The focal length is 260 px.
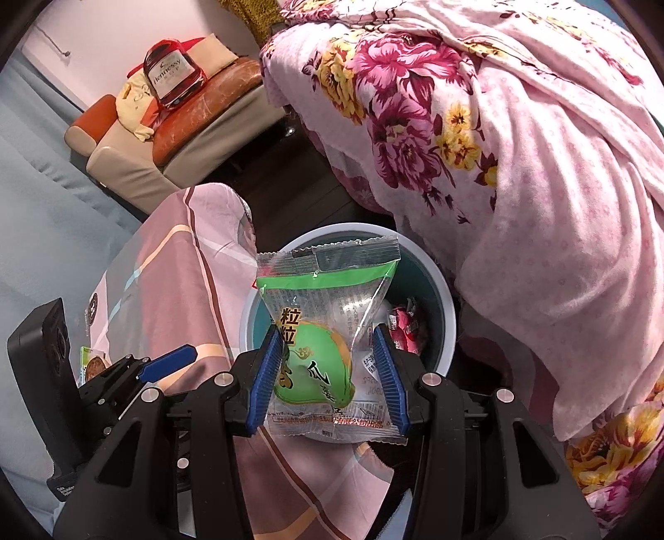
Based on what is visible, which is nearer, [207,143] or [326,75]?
[326,75]

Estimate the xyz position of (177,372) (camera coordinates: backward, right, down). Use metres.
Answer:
(-0.238, -0.172, 0.120)

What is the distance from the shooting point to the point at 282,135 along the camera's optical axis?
1.18m

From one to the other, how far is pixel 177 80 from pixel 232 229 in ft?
3.51

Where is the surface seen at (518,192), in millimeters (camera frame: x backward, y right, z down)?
(-126, 123, -49)

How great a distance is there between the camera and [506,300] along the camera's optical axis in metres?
0.17

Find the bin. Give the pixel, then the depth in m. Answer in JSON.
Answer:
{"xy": [440, 283], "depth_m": 0.227}

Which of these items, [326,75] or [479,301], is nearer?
[479,301]

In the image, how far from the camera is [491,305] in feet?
0.62

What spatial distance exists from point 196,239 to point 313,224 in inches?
23.46

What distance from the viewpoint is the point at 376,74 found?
8.06 inches

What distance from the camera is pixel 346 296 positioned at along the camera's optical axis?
4.30 inches

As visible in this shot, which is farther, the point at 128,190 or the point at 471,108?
the point at 128,190

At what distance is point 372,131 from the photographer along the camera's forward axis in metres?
0.26

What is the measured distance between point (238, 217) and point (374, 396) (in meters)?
0.54

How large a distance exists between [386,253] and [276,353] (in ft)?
0.21

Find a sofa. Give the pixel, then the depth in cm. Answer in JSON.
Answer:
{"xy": [187, 129], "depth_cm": 85.0}

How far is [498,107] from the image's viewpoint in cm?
12.6

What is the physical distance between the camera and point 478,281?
0.20 metres
